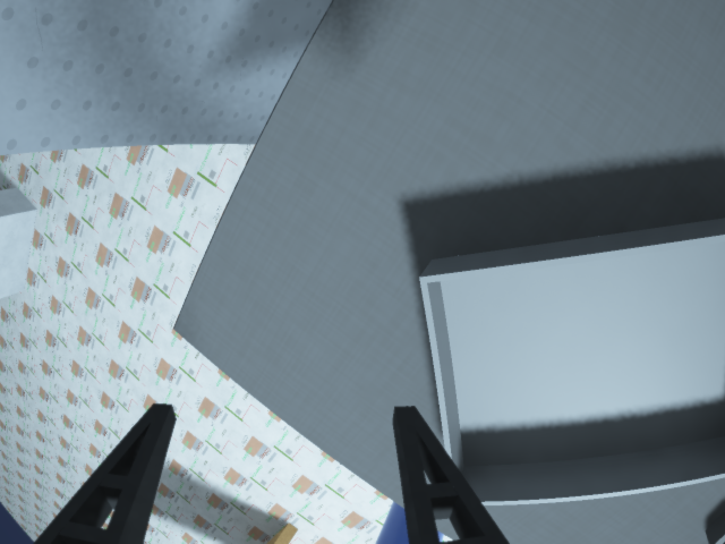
Between pixel (82, 264) and pixel (441, 13), the one closer to the camera is pixel (441, 13).
The distance between the lens and the tray near (605, 359) is 0.204 m.
The depth of pixel (599, 187) is 0.189 m.
Between pixel (540, 110) and pixel (131, 176), the one that comes first in depth is pixel (540, 110).
